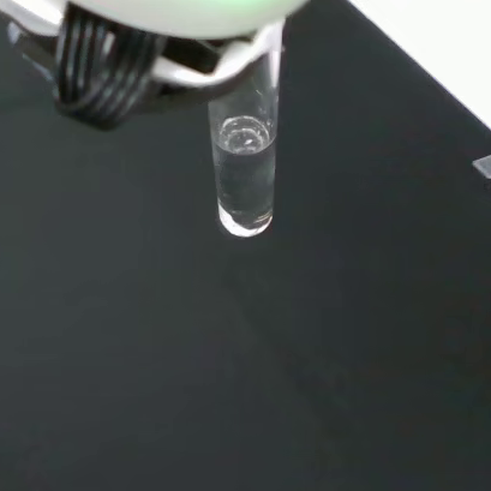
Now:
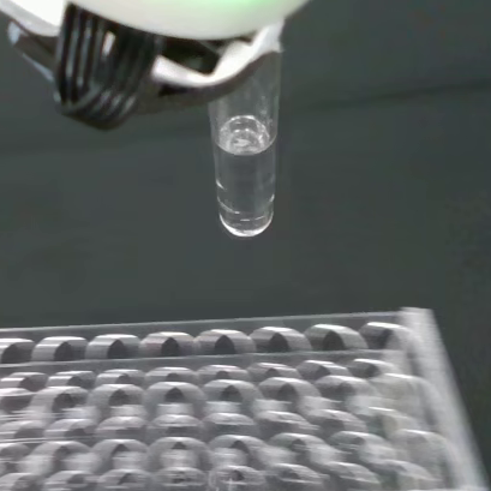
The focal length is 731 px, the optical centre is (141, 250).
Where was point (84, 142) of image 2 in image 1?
out of view
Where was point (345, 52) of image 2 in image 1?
out of view
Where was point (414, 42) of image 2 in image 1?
out of view
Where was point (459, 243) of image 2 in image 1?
out of view
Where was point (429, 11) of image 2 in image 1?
out of view
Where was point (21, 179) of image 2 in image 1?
out of view
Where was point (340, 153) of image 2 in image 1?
out of view
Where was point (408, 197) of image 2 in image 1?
out of view
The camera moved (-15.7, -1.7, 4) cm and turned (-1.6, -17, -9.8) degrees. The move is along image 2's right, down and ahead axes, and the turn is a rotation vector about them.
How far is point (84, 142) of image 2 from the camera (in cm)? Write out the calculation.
In image 1: out of view, so can't triangulate
Depth: about 50.2 cm
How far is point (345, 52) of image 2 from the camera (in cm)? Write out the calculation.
In image 1: out of view, so can't triangulate
Depth: about 54.8 cm
